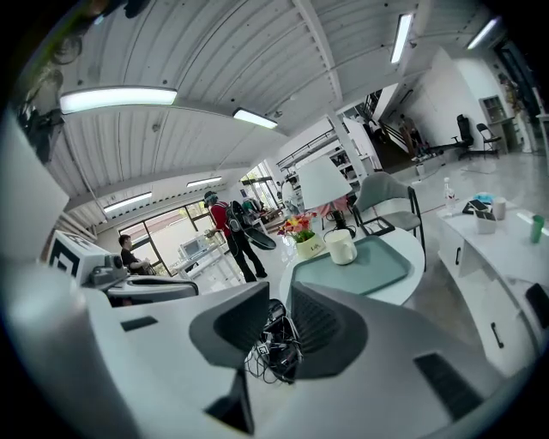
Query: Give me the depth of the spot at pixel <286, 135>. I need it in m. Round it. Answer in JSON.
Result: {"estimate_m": 3.66}
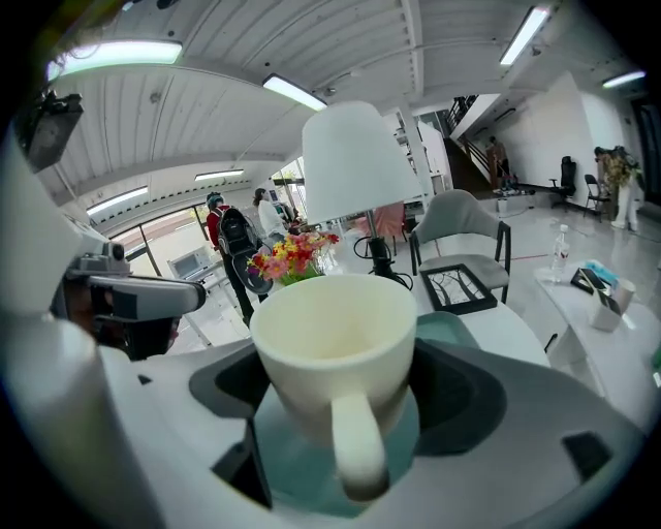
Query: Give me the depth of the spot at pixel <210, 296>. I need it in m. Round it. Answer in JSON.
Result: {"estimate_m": 2.74}
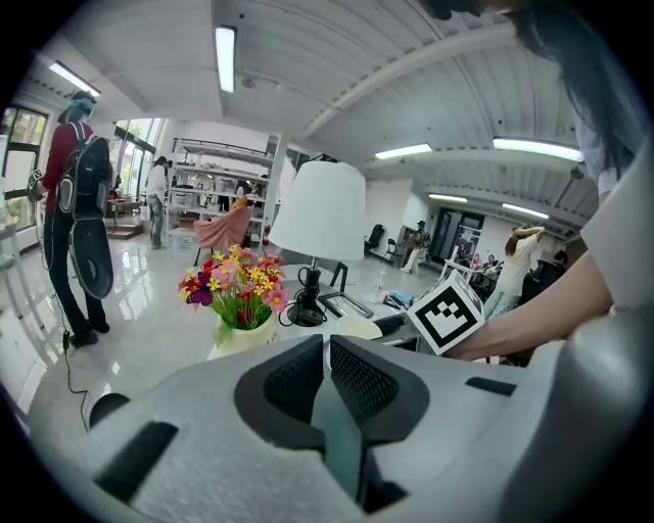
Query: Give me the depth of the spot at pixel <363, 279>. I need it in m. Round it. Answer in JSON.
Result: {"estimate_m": 2.89}
